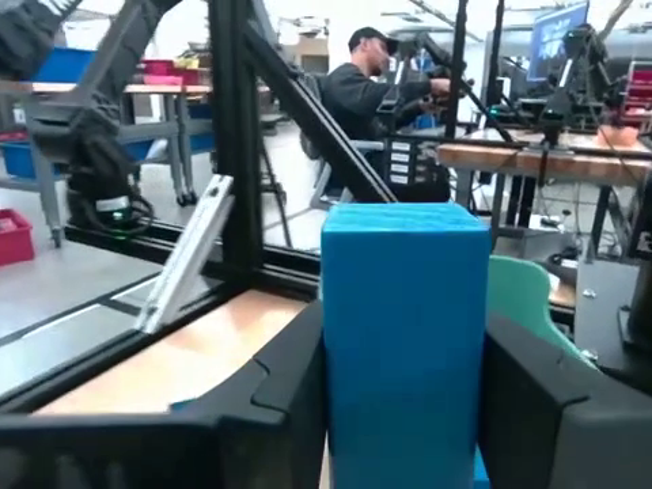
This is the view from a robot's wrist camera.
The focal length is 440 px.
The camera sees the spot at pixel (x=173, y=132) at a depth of 3.482 metres.
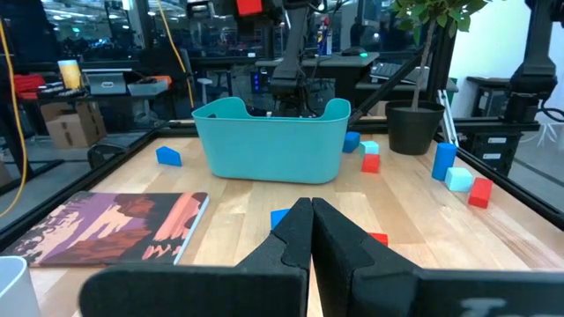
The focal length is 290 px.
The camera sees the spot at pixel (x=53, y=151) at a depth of 3.177 metres.
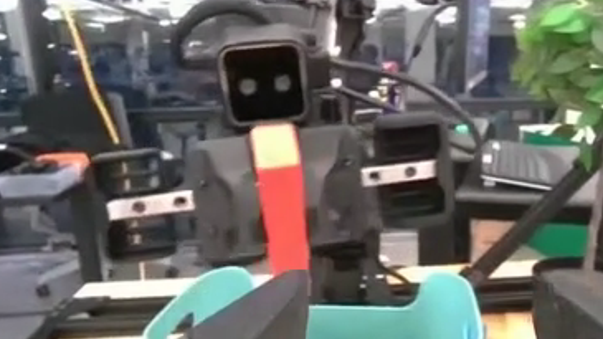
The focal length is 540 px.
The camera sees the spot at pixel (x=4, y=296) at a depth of 3.020 metres.
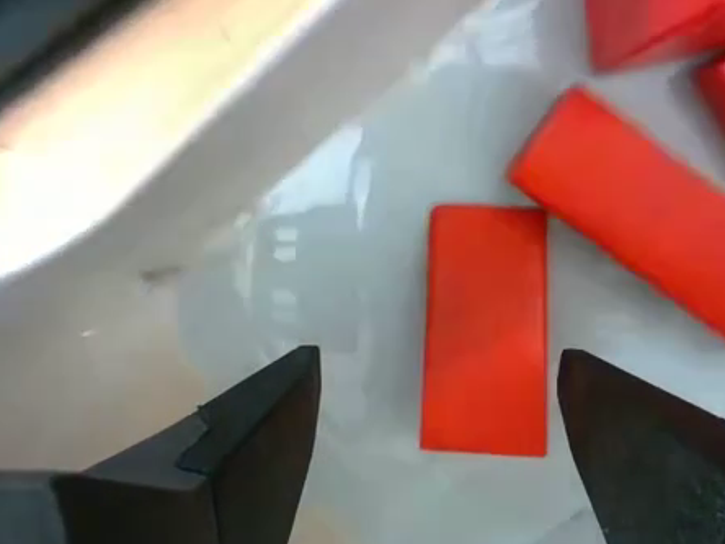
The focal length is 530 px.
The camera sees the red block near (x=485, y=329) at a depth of 0.134 metres.
